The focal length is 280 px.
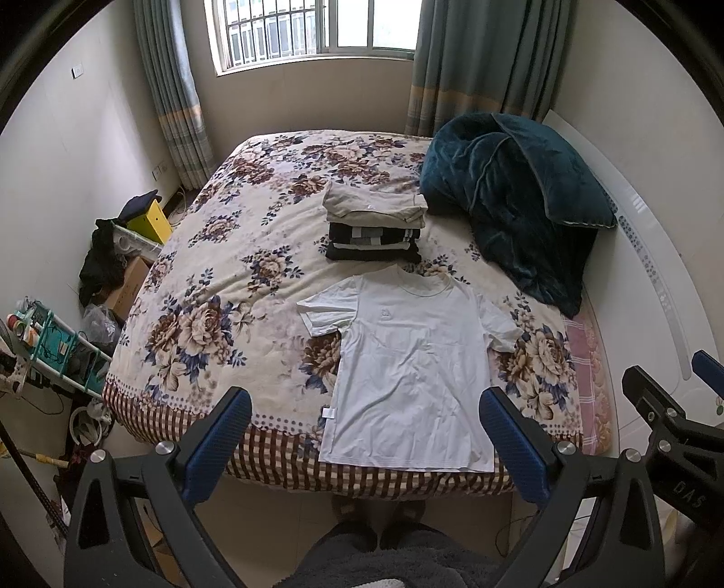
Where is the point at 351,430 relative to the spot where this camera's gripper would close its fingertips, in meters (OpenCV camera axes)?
(-0.042, 0.270, 0.509)

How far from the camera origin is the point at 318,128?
1771 mm

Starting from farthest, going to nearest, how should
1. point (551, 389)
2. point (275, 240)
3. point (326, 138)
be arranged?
point (326, 138), point (275, 240), point (551, 389)

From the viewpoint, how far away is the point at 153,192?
1447 millimetres

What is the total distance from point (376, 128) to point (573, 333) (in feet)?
5.97

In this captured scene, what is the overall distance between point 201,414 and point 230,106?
2.20 m

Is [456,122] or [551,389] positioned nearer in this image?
[551,389]

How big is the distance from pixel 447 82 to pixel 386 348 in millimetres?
1655

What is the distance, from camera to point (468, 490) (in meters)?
0.58

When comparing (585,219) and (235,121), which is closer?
(585,219)

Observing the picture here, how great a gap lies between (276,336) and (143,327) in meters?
0.55

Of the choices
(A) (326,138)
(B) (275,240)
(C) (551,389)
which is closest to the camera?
(C) (551,389)

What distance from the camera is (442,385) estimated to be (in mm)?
715

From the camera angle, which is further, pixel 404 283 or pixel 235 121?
pixel 235 121

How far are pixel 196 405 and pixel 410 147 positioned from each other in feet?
5.33

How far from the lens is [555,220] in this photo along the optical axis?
2.687 feet

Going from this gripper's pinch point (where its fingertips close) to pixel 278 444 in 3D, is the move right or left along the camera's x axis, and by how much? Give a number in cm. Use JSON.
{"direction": "left", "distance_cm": 22.8}

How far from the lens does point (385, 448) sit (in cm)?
62.3

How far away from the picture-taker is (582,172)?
0.79 metres

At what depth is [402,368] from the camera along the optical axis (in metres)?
0.73

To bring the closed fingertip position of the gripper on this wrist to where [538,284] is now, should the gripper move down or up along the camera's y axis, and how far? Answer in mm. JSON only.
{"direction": "up", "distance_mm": 121}

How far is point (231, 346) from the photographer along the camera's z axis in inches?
29.20

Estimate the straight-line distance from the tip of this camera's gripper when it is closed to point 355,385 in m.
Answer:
0.60

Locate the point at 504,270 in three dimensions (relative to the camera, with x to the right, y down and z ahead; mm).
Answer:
(509, -138, 954)

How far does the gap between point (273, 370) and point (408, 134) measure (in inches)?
69.86

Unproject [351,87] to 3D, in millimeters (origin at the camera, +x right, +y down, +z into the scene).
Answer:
(-118, -1524, 1477)

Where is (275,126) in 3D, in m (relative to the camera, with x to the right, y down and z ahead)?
(-0.731, -1.421, 1.758)
